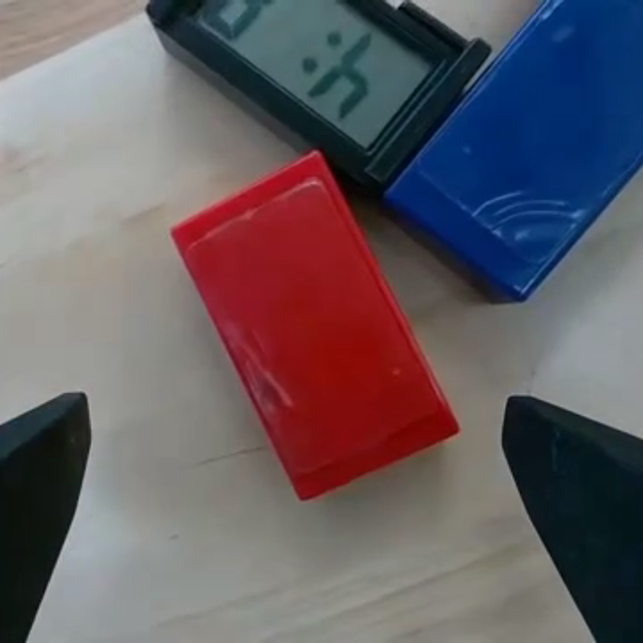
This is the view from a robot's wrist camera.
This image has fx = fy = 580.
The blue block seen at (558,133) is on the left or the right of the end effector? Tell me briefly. Easy: right.
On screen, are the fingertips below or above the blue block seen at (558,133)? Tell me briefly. The fingertips appear below the blue block seen at (558,133) in the image.
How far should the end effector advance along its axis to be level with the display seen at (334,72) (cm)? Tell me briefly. 2.8 cm along the approach axis.
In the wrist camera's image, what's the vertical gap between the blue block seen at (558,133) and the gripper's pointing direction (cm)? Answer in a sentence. The blue block seen at (558,133) is 5.3 cm up.
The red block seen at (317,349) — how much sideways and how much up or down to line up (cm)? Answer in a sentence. Jog 0.5 cm right and 1.3 cm up.
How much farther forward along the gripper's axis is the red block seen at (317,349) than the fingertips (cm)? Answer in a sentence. I'd say 0.6 cm.
